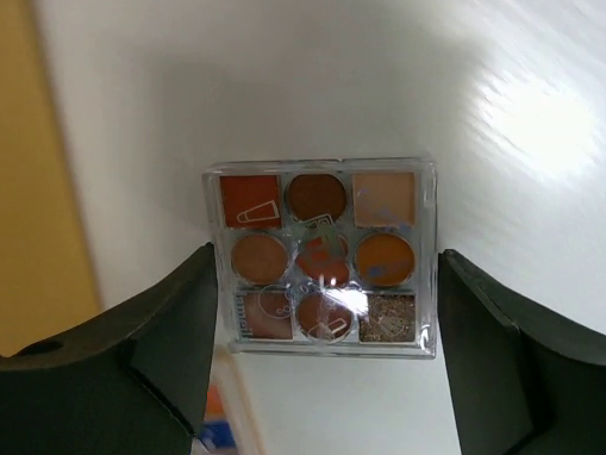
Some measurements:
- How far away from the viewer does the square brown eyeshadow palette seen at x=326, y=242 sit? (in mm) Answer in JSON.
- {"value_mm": 133}
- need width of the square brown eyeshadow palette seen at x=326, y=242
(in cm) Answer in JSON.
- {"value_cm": 6.5}
